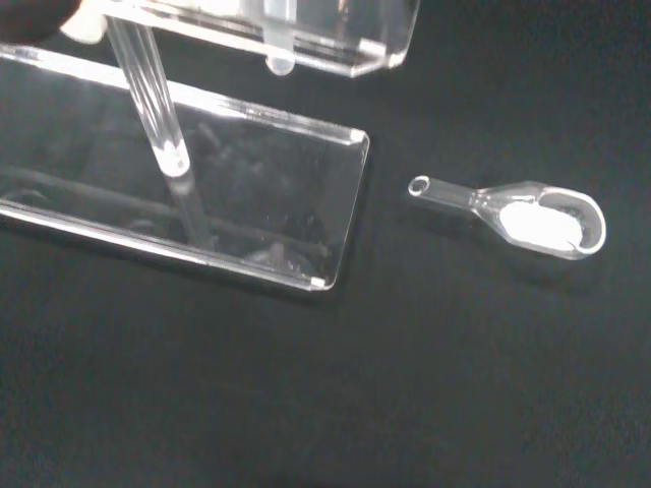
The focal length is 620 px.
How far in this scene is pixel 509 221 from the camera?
34.0 cm

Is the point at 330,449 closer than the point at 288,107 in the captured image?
Yes

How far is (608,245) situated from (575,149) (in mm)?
60

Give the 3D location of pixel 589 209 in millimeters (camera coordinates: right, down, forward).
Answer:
(141, -19, 339)

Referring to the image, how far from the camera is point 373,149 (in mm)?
355

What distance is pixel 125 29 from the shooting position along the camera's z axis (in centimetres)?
22.8

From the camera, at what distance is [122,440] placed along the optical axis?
0.291 meters

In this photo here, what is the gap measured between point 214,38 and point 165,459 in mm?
204

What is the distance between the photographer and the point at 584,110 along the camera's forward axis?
37.5 centimetres

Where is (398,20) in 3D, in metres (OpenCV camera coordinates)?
(0.018, -0.057, 0.159)

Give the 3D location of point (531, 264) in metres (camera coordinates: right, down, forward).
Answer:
(0.110, 0.011, 0.339)

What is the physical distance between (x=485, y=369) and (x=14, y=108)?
288 millimetres

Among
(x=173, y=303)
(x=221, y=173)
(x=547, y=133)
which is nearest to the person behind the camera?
(x=173, y=303)

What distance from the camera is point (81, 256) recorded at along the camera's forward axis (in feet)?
1.046

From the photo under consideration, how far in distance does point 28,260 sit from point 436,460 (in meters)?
0.225

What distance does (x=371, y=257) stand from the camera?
332mm

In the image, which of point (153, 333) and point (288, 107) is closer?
point (153, 333)

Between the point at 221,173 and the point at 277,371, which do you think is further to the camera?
the point at 221,173

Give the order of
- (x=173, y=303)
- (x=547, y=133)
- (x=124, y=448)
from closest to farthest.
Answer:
(x=124, y=448) → (x=173, y=303) → (x=547, y=133)

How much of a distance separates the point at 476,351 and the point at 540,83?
17.2 centimetres

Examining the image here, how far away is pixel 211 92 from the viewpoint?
1.175ft

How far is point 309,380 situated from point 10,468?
0.461ft

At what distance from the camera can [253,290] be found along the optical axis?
32.0cm
